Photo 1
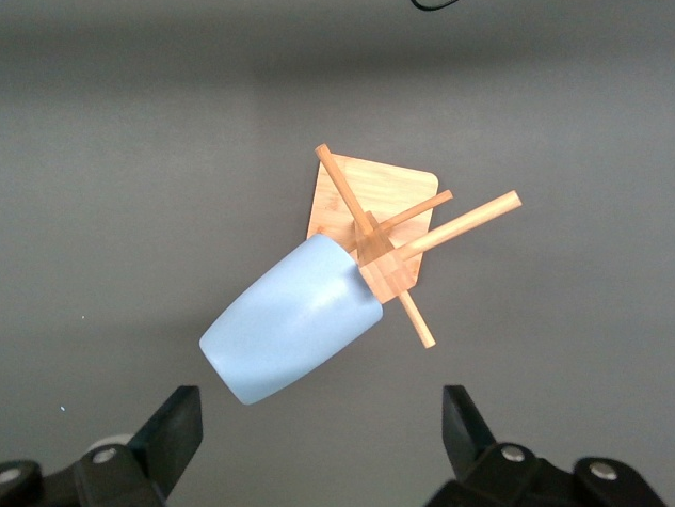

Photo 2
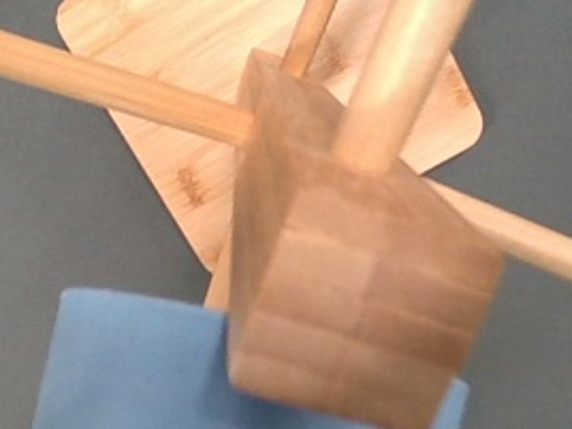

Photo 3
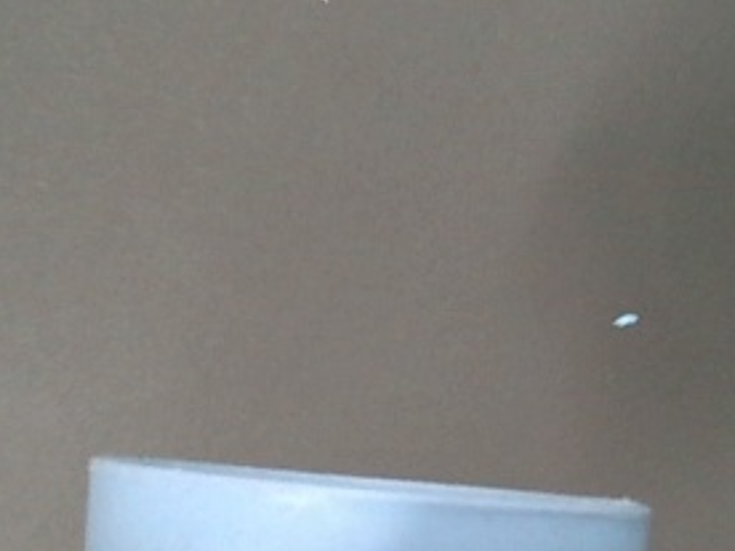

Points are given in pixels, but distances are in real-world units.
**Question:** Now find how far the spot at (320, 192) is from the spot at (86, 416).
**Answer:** 114 mm

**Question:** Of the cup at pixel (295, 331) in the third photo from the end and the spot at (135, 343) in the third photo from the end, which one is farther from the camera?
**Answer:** The spot at (135, 343) in the third photo from the end

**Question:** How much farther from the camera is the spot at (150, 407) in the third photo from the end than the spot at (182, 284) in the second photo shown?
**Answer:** 178 mm

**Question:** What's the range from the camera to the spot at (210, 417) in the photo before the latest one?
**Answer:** 117 mm

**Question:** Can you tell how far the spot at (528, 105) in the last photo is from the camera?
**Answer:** 354 mm

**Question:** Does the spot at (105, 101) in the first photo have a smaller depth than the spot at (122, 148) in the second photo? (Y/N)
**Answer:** N

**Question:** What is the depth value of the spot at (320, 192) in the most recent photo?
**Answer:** 357 mm

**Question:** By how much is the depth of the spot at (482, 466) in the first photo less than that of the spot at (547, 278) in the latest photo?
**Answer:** 258 mm

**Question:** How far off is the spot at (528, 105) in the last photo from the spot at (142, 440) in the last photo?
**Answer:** 178 mm

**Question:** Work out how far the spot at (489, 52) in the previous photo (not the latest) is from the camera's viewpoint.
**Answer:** 428 mm

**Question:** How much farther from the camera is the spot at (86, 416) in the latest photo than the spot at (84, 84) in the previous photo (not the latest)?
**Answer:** 178 mm

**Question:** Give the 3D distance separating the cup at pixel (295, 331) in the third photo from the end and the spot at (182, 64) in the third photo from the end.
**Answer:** 464 mm

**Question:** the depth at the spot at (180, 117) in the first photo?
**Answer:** 563 mm

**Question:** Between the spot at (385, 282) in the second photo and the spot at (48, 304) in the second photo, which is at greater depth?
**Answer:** The spot at (48, 304) in the second photo

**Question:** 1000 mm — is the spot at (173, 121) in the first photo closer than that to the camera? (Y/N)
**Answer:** Y

